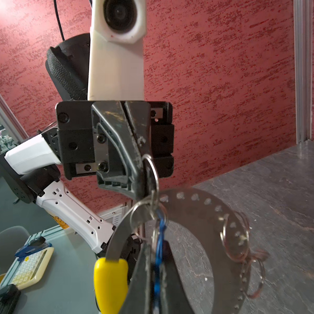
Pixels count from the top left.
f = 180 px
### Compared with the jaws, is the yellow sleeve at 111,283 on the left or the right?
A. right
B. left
B

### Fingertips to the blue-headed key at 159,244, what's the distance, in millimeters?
14 mm

